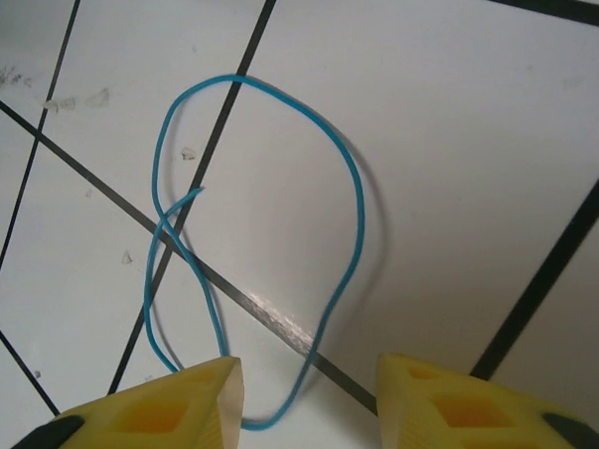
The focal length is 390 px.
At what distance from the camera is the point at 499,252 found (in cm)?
8.7

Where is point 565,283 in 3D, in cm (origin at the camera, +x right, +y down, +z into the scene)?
(5.5, 1.2, 8.1)

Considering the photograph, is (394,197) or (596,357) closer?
(596,357)

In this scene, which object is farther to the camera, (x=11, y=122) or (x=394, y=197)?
(x=11, y=122)

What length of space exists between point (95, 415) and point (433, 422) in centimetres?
5.5

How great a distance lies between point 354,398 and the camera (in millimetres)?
103

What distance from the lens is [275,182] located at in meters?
0.116

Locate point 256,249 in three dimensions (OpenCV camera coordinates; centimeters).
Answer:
(-1.3, 0.8, 11.9)

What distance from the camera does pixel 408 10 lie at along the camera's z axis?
0.321ft

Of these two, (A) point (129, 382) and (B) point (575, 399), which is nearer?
(B) point (575, 399)

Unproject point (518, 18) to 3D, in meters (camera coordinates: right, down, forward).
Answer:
(0.048, -0.045, 0.086)

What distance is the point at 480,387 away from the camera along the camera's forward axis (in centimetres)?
7.1

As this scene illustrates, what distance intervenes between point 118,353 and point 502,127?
14.9 centimetres

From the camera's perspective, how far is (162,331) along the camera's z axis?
0.138 meters

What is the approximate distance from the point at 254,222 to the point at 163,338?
0.057 m

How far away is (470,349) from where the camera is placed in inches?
3.51

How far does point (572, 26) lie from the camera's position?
8.1 cm

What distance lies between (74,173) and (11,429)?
0.130 metres

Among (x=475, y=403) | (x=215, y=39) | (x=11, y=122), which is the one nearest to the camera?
(x=475, y=403)

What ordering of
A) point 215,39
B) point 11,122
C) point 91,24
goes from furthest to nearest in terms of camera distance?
1. point 11,122
2. point 91,24
3. point 215,39

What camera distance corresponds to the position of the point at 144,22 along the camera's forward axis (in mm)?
146

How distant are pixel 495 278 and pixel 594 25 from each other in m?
0.055

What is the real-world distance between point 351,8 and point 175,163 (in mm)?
75
